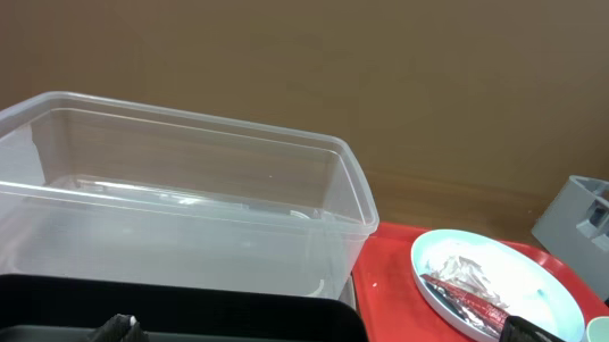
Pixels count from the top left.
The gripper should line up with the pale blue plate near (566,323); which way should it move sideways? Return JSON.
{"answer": "right"}
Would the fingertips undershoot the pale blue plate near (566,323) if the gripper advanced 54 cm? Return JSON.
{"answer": false}
